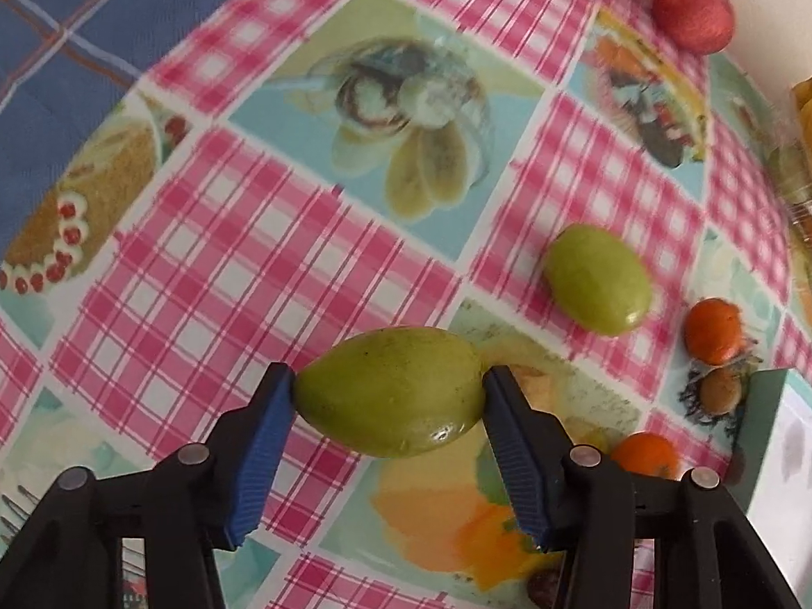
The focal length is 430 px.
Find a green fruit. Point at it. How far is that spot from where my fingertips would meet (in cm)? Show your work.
Where the fingertips would meet: at (382, 370), depth ≈ 13.1 cm
Green fruit: at (385, 393), depth ≈ 10.0 cm
Ahead = object depth - fingertip depth = 10.0 - 13.1 = -3.1 cm
Right of the fingertips ≈ 0.1 cm
Down from the fingertips ≈ -0.2 cm
Total distance = √(ahead² + right² + down²) = √((-3.1)² + 0.1² + (-0.2)²) = 3.1 cm
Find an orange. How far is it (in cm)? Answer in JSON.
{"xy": [644, 452], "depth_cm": 14.4}
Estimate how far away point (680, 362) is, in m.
0.19
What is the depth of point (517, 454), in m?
0.08
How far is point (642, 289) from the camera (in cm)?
15.1
